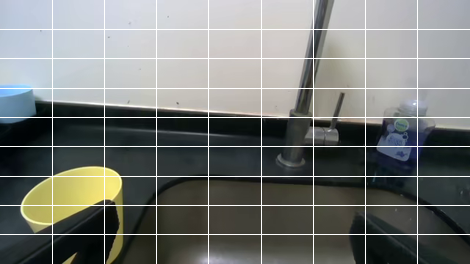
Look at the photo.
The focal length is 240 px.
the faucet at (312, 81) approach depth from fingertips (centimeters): 29
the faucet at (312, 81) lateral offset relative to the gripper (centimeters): 11 to the right
